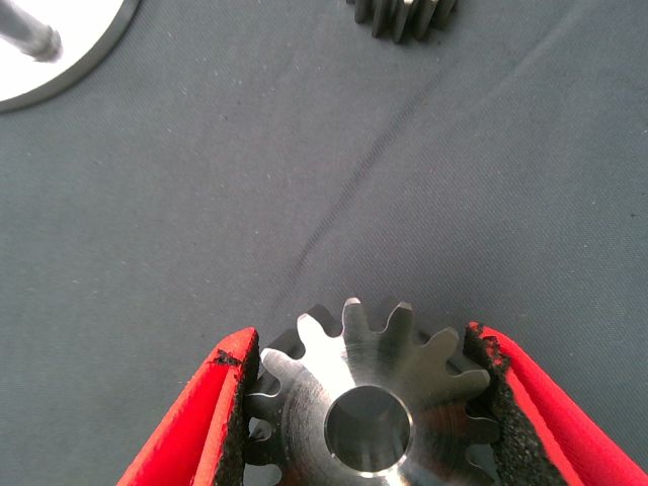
Operator: Distance of the spot at pixel (x=434, y=43) from the lens?
Options: 14.7 cm | 9.2 cm
Robot: 14.7 cm
Operator: Distance of the spot at pixel (x=592, y=334) from the lens?
Options: 31.5 cm | 6.7 cm | 3.1 cm | 14.5 cm
Robot: 14.5 cm
Operator: Distance of the spot at pixel (x=101, y=95) from the lens?
Options: 7.4 cm | 14.6 cm
Robot: 14.6 cm
Operator: Distance of the spot at pixel (x=106, y=335) from the lens?
Options: 14.3 cm | 22.4 cm | 35.0 cm
Robot: 14.3 cm
Operator: Distance of the spot at pixel (x=106, y=370) from the lens?
Options: 30.1 cm | 14.3 cm
Robot: 14.3 cm
